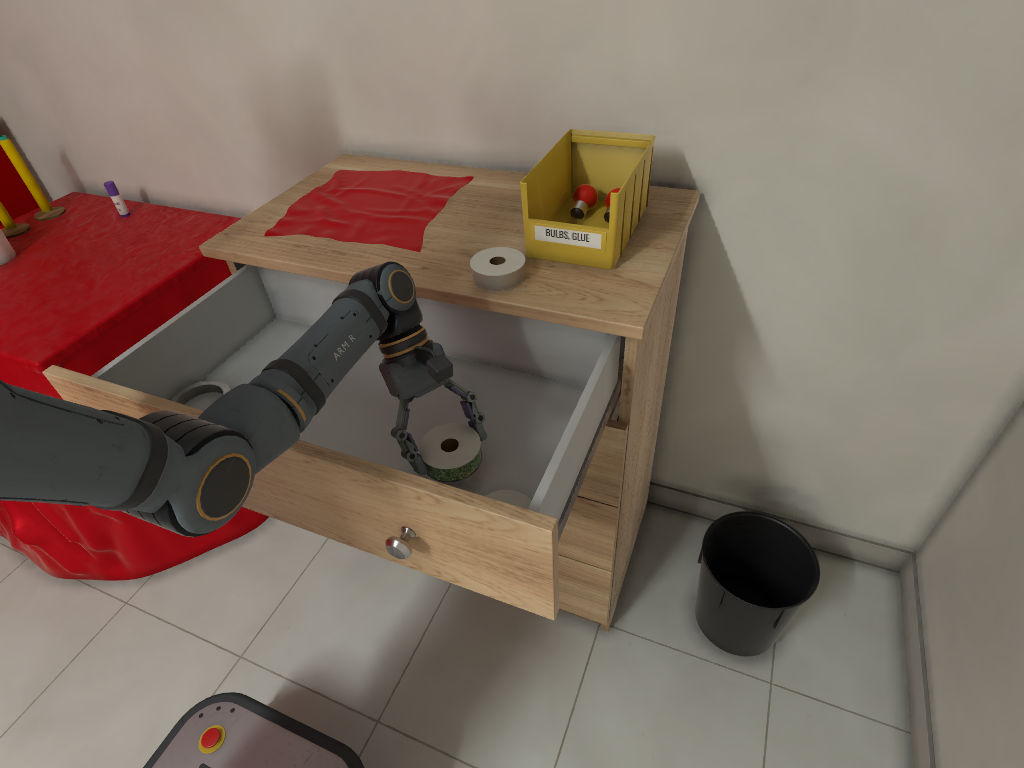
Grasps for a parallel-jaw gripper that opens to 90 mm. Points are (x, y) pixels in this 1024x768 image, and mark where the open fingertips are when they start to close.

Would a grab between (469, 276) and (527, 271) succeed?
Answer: Yes

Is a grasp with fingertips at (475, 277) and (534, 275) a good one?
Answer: No

